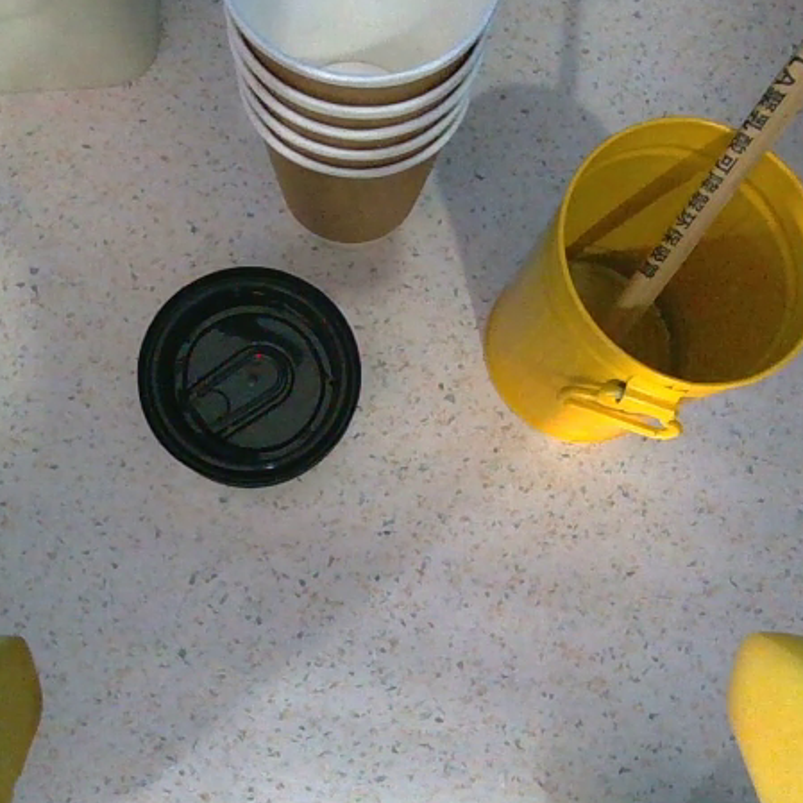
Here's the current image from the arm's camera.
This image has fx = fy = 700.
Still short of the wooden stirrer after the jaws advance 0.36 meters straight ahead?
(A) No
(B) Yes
A
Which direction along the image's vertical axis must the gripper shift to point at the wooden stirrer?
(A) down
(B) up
B
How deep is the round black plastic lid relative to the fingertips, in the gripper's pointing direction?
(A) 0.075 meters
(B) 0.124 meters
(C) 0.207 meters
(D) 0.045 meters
C
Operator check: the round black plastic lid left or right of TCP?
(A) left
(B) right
A
